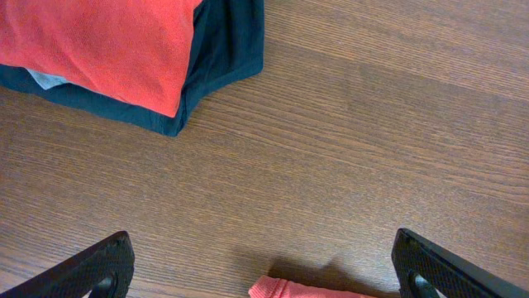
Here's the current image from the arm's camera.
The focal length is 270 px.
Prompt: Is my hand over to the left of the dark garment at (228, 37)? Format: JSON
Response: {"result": false}

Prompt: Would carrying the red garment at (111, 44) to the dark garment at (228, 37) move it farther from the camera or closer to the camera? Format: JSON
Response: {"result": "farther"}

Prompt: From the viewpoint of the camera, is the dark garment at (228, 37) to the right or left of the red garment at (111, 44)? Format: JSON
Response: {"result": "right"}

